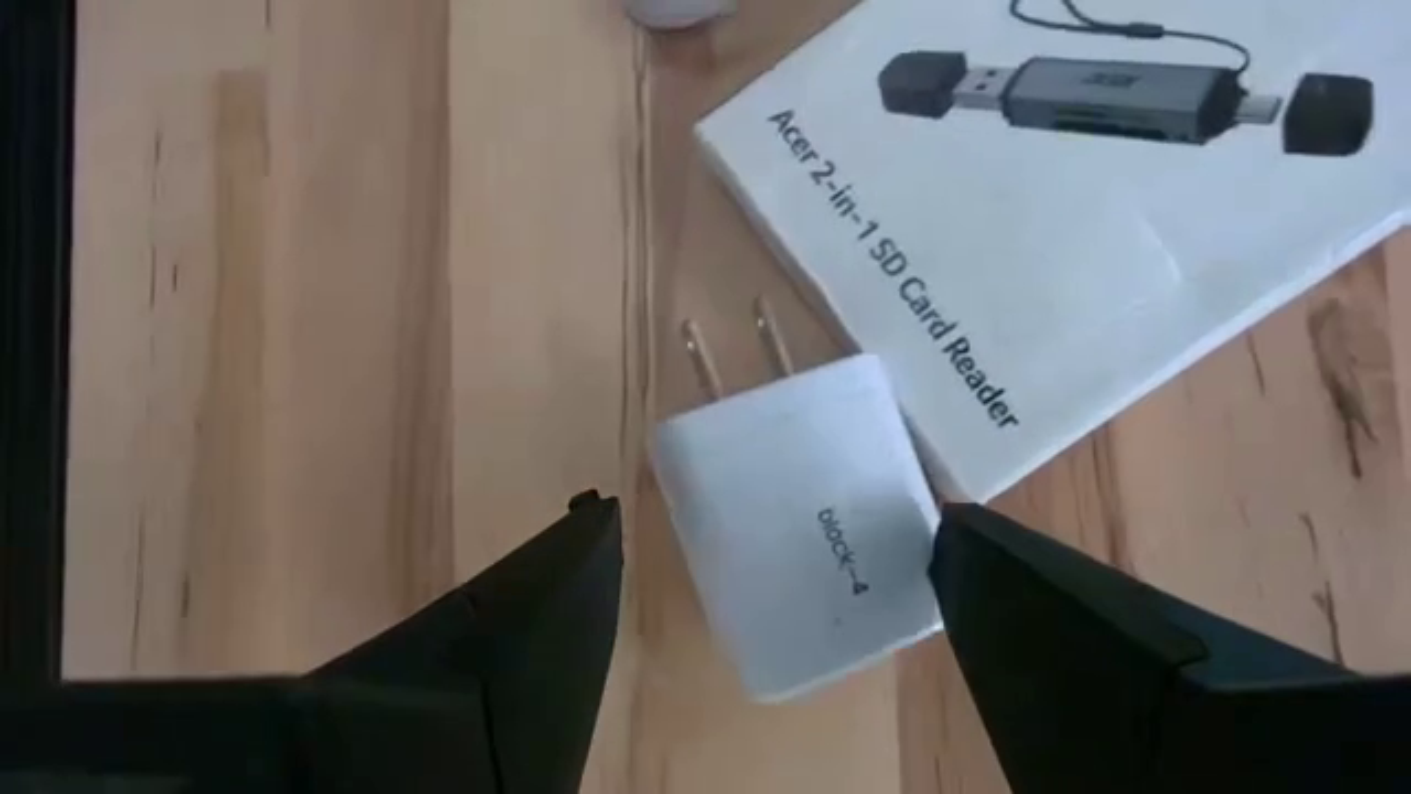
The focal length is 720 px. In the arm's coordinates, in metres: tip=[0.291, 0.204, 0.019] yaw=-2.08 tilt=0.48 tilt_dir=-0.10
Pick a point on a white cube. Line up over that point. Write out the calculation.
White cube: at (796, 526)
Going straight down, the gripper lands at: (785, 521)
Error right in the picture ≈ 0.001 m
Error up in the picture ≈ 0.000 m
Picture right, in the arm's axes = (cos(yaw), sin(yaw)) = (cos(-2.08), sin(-2.08)) = (-0.487, -0.873)
Picture up, in the arm's axes = (-sin(yaw), cos(yaw)) = (0.873, -0.487)
Move = error right × picture right + error up × picture up = 0.001 × (-0.487, -0.873) + 0.000 × (0.873, -0.487) = (0.000, -0.001) m
Goal = tip + move = (0.291, 0.204) + (0.000, -0.001) = (0.291, 0.203) m
Length of the move = √(0.000² + (-0.001)²) = 0.001 m
Lined up before the move (within 0.02 m)? 0.001 < 0.02, so yes
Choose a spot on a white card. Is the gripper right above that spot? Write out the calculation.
White card: at (1059, 243)
Going straight down, the gripper lands at: (785, 521)
Error right in the picture ≈ 0.044 m
Error up in the picture ≈ 0.045 m
Picture right, in the arm's axes = (cos(yaw), sin(yaw)) = (cos(-2.08), sin(-2.08)) = (-0.487, -0.873)
Picture up, in the arm's axes = (-sin(yaw), cos(yaw)) = (0.873, -0.487)
Move = error right × picture right + error up × picture up = 0.044 × (-0.487, -0.873) + 0.045 × (0.873, -0.487) = (0.018, -0.060) m
Goal = tip + move = (0.291, 0.204) + (0.018, -0.060) = (0.309, 0.144) m
Length of the move = √(0.018² + (-0.060)²) = 0.063 m
Lined up (within 0.02 m)? 0.063 ≥ 0.02, so no
